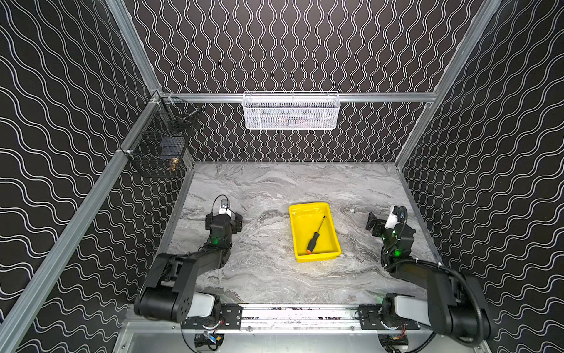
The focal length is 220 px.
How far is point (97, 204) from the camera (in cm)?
60.3
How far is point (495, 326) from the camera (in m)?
0.414
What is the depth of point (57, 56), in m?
0.521
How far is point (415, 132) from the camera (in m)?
1.079
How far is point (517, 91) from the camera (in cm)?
62.0
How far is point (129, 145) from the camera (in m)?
0.737
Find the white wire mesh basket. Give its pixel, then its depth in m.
(295, 111), 0.614 m
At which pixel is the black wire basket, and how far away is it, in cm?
(158, 148), 95.8 cm
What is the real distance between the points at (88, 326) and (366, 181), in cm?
120.3
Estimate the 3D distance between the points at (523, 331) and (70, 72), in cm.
137.5
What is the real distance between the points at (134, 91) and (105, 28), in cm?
19.3
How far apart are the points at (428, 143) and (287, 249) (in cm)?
81.2
